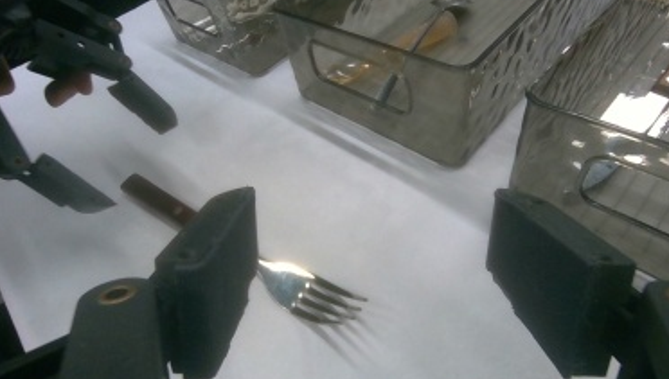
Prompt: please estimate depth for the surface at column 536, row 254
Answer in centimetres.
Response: 8.1 centimetres

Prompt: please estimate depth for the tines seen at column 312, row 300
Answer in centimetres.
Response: 20.6 centimetres

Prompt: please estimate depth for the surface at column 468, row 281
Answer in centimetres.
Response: 20.0 centimetres

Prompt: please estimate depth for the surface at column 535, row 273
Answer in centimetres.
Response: 8.2 centimetres

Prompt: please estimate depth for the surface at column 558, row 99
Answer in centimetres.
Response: 21.1 centimetres

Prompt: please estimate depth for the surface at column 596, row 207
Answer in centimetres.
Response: 17.9 centimetres

